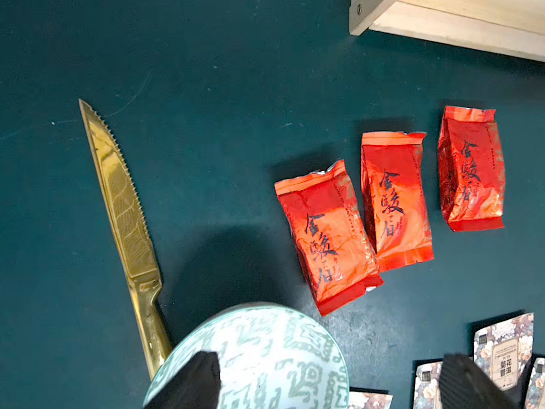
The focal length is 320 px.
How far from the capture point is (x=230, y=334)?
9.10 inches

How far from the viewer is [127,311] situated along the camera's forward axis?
9.15 inches

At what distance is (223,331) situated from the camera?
228 millimetres

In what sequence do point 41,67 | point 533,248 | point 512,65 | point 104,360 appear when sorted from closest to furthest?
point 41,67 → point 104,360 → point 512,65 → point 533,248

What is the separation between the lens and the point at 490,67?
0.856 feet

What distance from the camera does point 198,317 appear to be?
0.24 meters

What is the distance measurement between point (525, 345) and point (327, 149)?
283 mm

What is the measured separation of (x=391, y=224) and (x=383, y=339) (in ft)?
0.33

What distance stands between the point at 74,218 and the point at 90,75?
3.24 inches

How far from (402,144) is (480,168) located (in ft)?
0.23

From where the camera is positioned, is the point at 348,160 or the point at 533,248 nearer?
the point at 348,160

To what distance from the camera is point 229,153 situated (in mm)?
233

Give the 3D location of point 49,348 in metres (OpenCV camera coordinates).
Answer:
(-0.132, 0.082, 0.228)

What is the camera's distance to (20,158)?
8.51 inches

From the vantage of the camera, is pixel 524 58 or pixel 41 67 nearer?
pixel 41 67

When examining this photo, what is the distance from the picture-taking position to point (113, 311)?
0.23 metres

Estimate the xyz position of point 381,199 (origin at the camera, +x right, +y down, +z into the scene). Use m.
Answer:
(0.084, -0.004, 0.234)

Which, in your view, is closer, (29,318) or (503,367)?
(29,318)

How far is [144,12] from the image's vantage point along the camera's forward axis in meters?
0.22

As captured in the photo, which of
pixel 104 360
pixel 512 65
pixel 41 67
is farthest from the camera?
pixel 512 65

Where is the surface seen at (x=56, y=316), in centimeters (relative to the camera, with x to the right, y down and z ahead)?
(-12.8, 6.4, 22.7)

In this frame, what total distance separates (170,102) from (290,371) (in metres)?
0.20

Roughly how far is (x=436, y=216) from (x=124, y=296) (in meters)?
0.25
